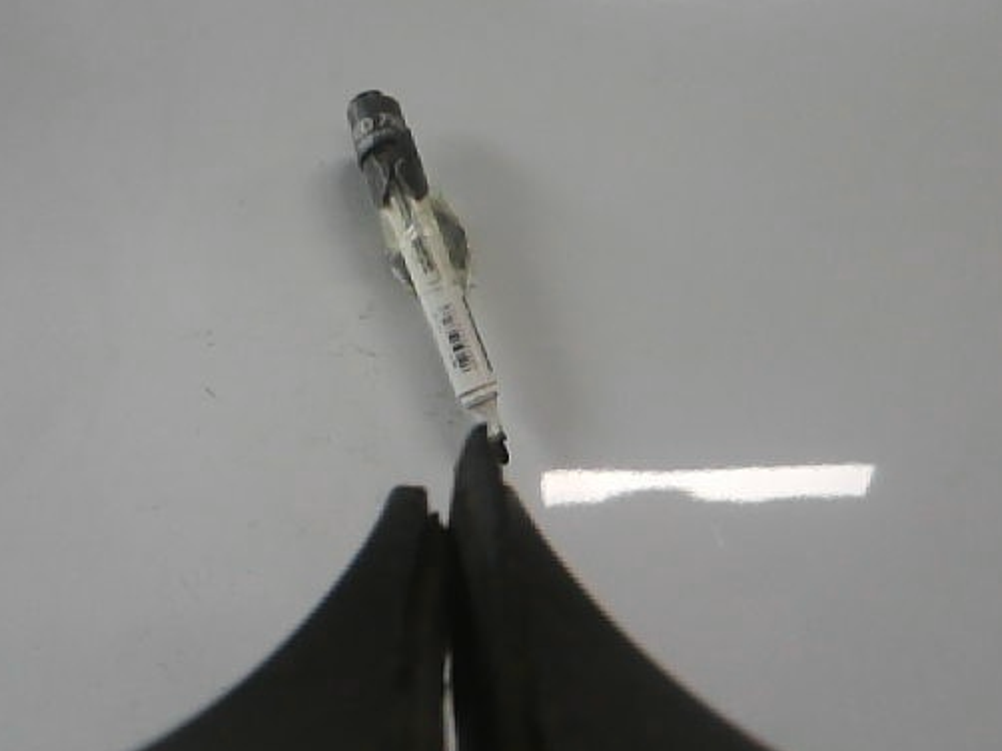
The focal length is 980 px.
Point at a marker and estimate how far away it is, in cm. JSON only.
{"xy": [422, 230], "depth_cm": 28.9}
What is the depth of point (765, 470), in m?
0.341
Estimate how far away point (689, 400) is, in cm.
34.7
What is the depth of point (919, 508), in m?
0.337
